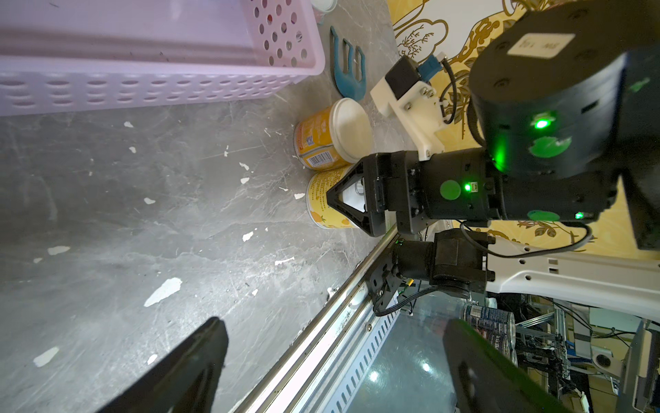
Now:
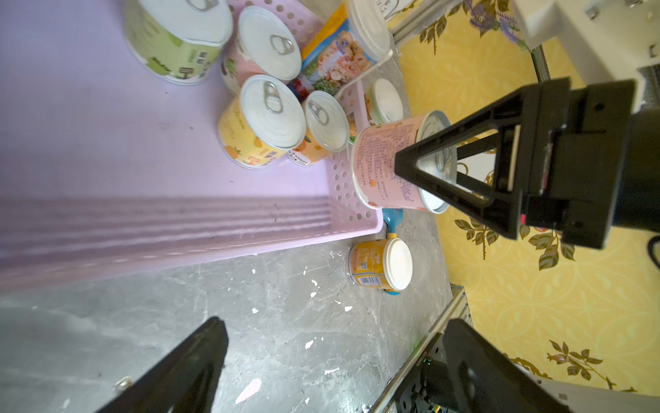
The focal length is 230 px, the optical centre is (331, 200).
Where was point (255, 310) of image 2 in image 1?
[149, 200]
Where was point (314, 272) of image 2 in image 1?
[241, 153]
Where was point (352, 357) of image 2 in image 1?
[311, 245]
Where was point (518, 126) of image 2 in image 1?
moved
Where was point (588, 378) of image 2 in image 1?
[553, 235]
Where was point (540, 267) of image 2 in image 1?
hidden
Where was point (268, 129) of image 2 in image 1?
out of view
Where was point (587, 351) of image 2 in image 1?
hidden
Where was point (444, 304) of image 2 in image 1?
hidden
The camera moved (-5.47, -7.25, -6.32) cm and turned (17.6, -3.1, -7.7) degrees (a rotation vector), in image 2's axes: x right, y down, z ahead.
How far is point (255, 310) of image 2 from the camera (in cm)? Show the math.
In image 1: (149, 200)
Lens distortion: small, but non-square pixels can throw off triangulation
Depth ≈ 24.6 cm
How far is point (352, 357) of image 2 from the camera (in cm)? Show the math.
In image 1: (311, 245)
Lens distortion: small, but non-square pixels can throw off triangulation
Depth ≈ 33.0 cm
